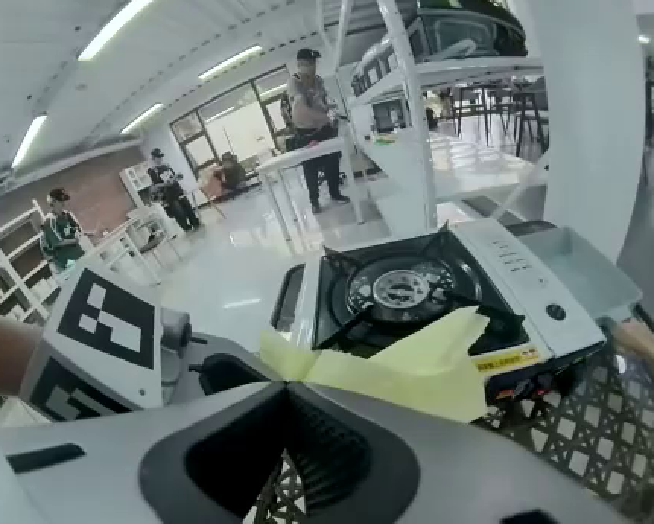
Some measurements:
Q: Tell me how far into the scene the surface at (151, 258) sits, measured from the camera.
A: 279.5 centimeters
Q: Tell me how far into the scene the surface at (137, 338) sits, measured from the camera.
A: 9.1 centimeters
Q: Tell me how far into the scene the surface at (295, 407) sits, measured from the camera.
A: 8.8 centimeters
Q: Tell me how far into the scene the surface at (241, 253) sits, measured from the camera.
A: 236.1 centimeters
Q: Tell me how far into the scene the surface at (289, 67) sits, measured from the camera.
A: 401.5 centimeters
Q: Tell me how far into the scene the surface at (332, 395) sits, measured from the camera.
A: 8.7 centimeters
